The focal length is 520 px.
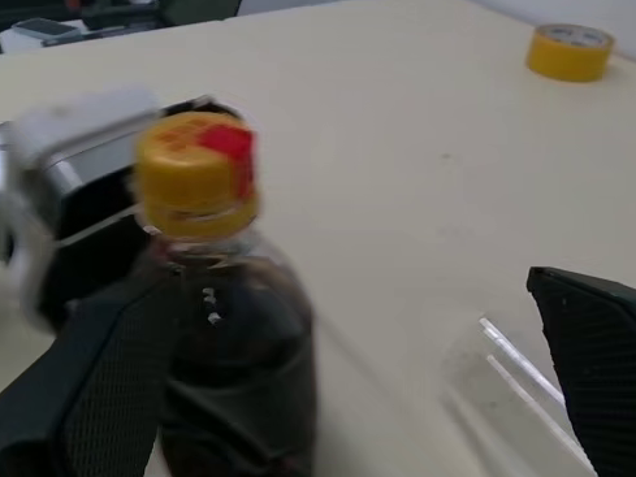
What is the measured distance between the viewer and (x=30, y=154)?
0.140 m

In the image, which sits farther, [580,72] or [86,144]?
[580,72]

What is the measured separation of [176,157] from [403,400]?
0.651ft

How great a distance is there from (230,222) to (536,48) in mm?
608

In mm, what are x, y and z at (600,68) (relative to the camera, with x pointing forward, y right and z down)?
(594, 325, -197)

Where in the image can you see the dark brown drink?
(241, 403)

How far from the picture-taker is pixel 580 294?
0.282 ft

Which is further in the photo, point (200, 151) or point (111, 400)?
point (200, 151)

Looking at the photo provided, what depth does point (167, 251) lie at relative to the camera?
12.6 centimetres

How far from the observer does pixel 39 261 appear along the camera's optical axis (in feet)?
0.574

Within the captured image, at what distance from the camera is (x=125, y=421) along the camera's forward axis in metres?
0.071

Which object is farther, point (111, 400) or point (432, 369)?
point (432, 369)

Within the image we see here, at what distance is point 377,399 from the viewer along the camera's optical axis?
0.266 m

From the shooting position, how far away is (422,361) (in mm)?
285

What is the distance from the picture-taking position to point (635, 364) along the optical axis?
73mm

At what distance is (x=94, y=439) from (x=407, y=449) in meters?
0.211

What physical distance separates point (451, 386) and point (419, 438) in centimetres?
3.6

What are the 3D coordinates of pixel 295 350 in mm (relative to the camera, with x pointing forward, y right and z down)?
(146, -6, 32)
